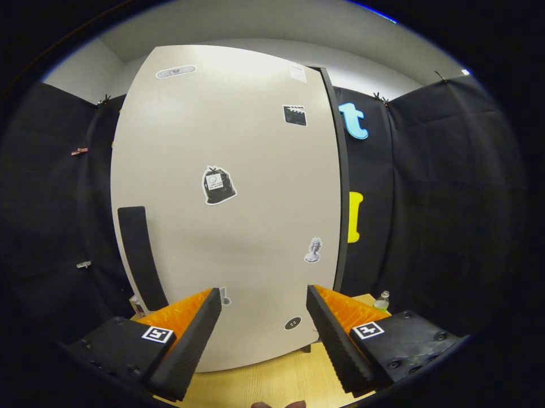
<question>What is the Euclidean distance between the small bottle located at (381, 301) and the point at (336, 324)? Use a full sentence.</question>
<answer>The straight-line distance between the small bottle located at (381, 301) and the point at (336, 324) is 59.2 cm.</answer>
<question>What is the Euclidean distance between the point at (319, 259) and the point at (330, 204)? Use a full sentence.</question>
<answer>The straight-line distance between the point at (319, 259) and the point at (330, 204) is 10.4 cm.</answer>
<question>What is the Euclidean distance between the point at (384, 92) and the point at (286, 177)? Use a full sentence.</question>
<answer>The straight-line distance between the point at (384, 92) and the point at (286, 177) is 132.2 cm.</answer>
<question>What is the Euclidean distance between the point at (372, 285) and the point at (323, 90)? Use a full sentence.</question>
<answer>The straight-line distance between the point at (372, 285) and the point at (323, 90) is 117.8 cm.</answer>
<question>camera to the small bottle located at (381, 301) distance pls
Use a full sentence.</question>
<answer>The z-distance from the camera to the small bottle located at (381, 301) is 46.7 cm.</answer>
